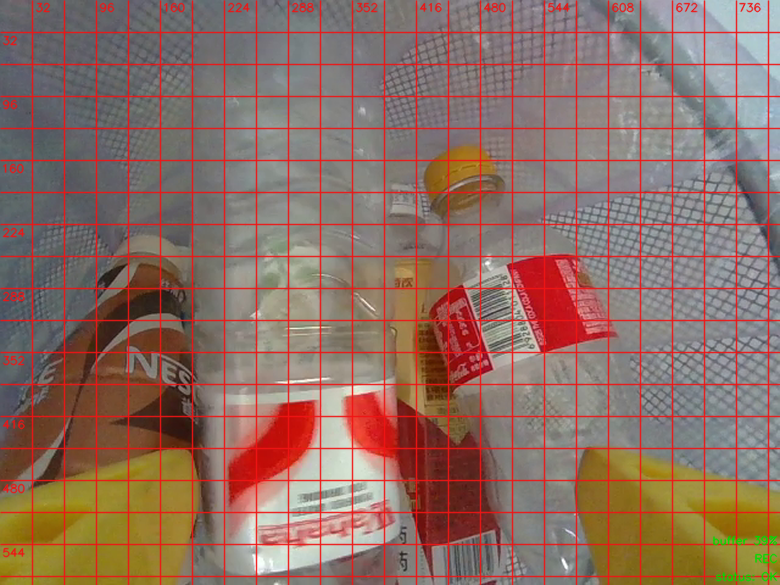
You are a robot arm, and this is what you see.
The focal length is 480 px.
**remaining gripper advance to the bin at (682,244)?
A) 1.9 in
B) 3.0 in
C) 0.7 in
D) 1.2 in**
B

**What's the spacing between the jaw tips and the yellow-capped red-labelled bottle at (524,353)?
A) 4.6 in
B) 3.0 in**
B

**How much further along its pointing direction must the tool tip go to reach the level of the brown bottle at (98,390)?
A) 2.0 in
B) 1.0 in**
A

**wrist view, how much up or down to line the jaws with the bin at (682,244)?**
up by 0.8 in

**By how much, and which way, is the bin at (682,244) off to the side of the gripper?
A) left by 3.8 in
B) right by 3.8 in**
B

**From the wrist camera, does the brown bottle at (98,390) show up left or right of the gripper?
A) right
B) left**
B

